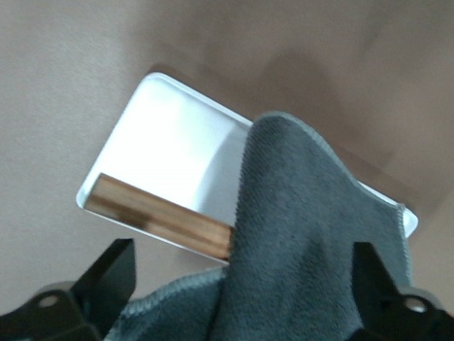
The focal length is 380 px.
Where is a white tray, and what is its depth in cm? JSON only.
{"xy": [173, 161], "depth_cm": 24.5}
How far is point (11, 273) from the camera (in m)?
0.26
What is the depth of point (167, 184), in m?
0.25
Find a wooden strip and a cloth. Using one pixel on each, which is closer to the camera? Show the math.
Wooden strip: at (159, 218), depth ≈ 14.6 cm
Cloth: at (299, 245), depth ≈ 16.9 cm
Comparison: 14.6 < 16.9
Closer to the camera: wooden strip
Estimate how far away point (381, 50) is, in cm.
25.0
